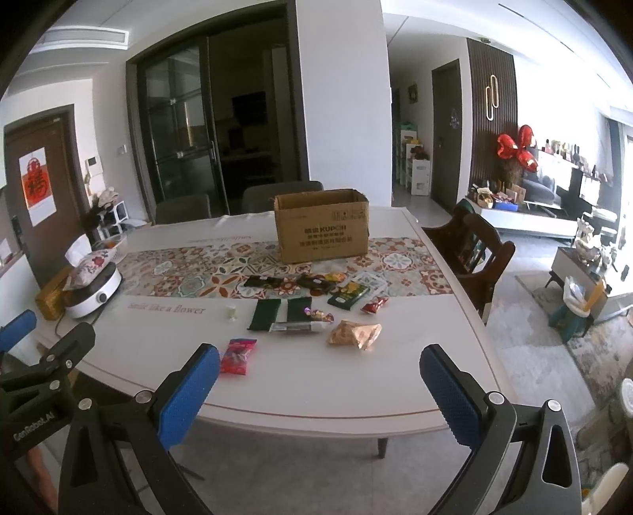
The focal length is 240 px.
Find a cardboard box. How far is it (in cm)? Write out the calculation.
Location: (326, 224)
Endpoints: (277, 230), (367, 220)
Size in pixels = sqrt((367 - 277)^2 + (230 - 220)^2) = 91 px
Physical size ≈ 22.6 cm
Depth = focal length * physical size / size in pixels = 240 * 22.6 / 91 = 59.6 cm
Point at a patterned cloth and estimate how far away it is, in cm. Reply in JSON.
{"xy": [398, 267], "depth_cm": 59.7}
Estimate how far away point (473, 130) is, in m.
1.894
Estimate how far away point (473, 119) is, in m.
1.828
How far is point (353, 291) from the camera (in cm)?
51.1
